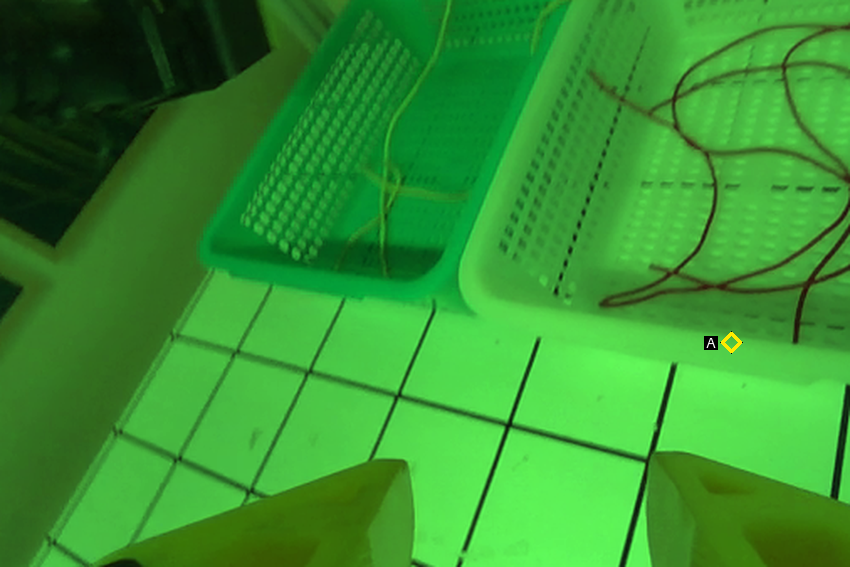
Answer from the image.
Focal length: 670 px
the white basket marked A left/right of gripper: right
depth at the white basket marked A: 298 mm
